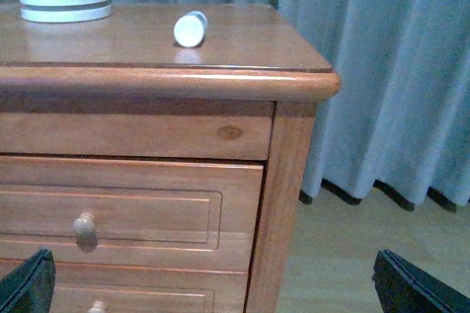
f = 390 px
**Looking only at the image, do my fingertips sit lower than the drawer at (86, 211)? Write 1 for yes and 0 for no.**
1.

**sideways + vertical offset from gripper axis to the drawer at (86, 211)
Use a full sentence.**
The in-plane displacement from the gripper axis to the drawer at (86, 211) amounts to 11.1 cm to the left and 17.9 cm down.

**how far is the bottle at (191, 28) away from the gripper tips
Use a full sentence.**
The Euclidean distance from the gripper fingertips to the bottle at (191, 28) is 32.2 cm.

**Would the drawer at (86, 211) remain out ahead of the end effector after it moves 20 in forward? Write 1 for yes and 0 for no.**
0

